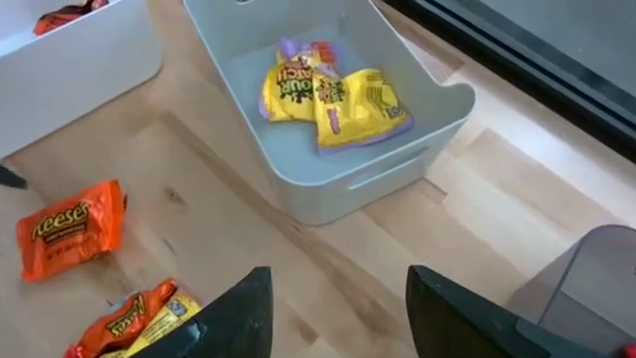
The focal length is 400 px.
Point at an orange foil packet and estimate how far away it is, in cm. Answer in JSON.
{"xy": [72, 232], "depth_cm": 28.1}
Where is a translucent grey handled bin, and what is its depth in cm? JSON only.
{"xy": [329, 184], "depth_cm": 22.9}
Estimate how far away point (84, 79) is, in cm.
31.1
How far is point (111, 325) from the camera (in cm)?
25.2
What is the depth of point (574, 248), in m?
0.212
